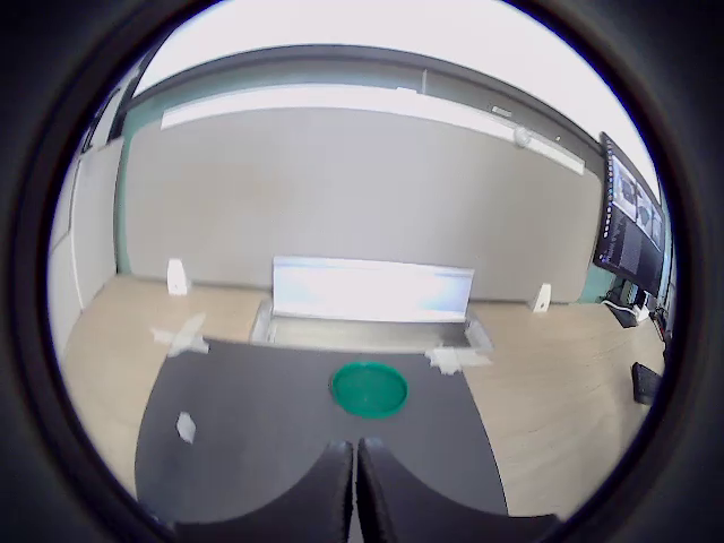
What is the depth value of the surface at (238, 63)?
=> Estimated at 314 mm.
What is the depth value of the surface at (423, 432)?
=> Estimated at 294 mm.
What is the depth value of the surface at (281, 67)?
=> Estimated at 380 mm.
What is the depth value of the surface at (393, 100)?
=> Estimated at 378 mm.
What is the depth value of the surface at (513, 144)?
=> Estimated at 410 mm.
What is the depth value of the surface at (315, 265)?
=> Estimated at 476 mm.
